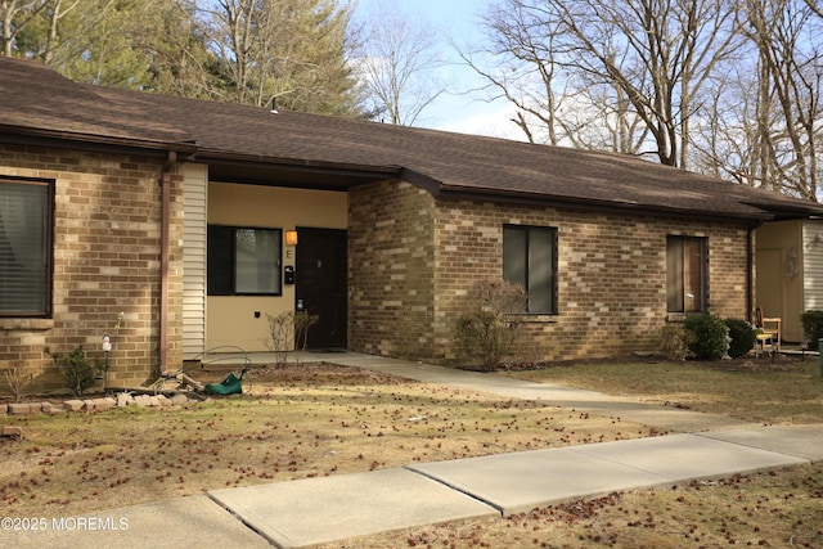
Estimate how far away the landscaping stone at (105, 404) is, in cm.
833.6
